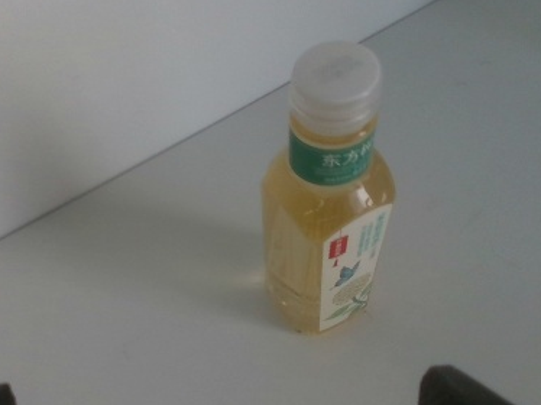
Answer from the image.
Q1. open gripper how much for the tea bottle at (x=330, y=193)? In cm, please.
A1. Probably around 6.9 cm.

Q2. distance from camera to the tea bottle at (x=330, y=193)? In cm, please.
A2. The camera is 32.5 cm from the tea bottle at (x=330, y=193).

